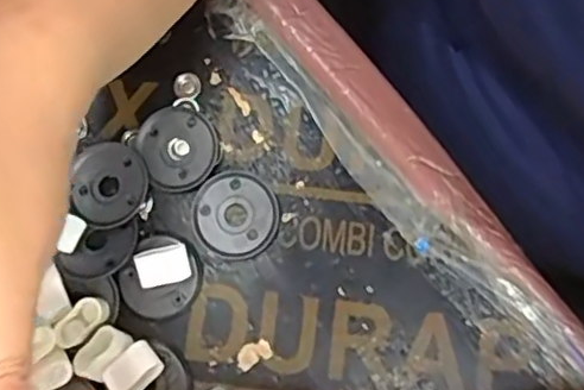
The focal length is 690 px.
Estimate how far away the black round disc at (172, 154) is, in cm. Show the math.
Opposite edges: (178, 105), (178, 193)
Physical span ≈ 4.6 cm
Apparent span = 193 − 105 = 88 px
Distance = focal length × physical span ÷ apparent span = 690 × 4.6 ÷ 88 = 36.1 cm
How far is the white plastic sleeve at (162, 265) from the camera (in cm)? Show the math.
Opposite edges: (136, 274), (189, 258)
Physical span ≈ 2.8 cm
Apparent span = √((189 − 136)² + (274 − 258)²) = 55 px
Distance = focal length × physical span ÷ apparent span = 690 × 2.8 ÷ 55 = 35.1 cm
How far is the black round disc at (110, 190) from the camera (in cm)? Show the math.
Opposite edges: (110, 141), (110, 228)
Physical span ≈ 4.5 cm
Apparent span = 228 − 141 = 87 px
Distance = focal length × physical span ÷ apparent span = 690 × 4.5 ÷ 87 = 35.7 cm
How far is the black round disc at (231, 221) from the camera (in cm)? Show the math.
Opposite edges: (192, 215), (280, 215)
Physical span ≈ 4.5 cm
Apparent span = 280 − 192 = 88 px
Distance = focal length × physical span ÷ apparent span = 690 × 4.5 ÷ 88 = 35.3 cm
